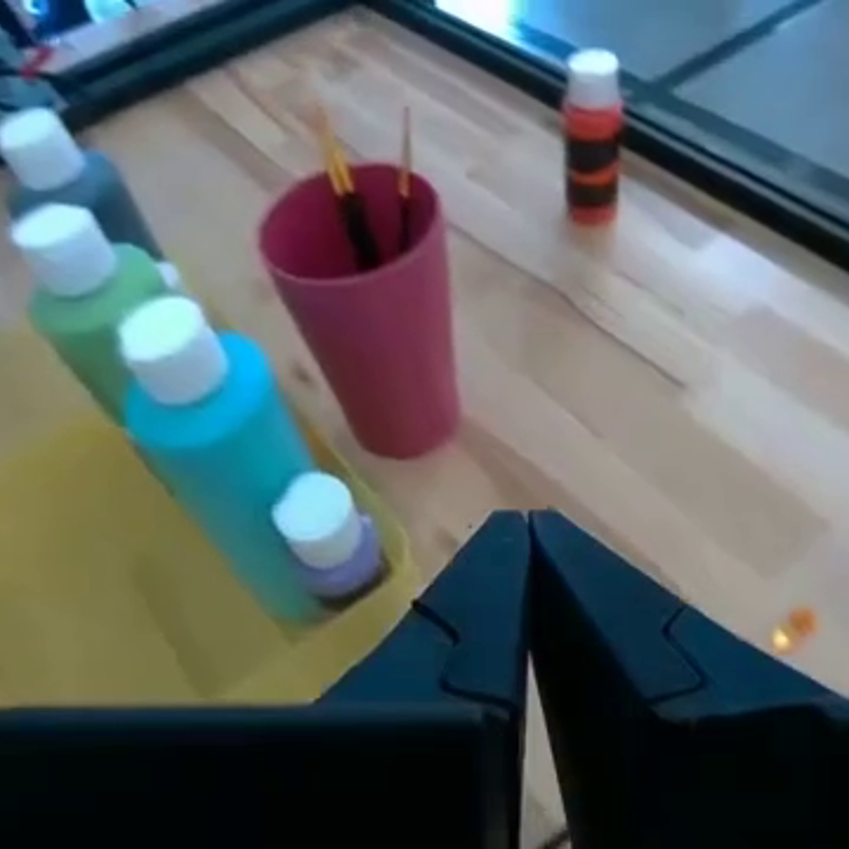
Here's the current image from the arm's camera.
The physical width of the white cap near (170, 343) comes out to 27 millimeters.
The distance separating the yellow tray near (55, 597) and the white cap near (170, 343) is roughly 210 millimeters.
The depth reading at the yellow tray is 365 millimeters.
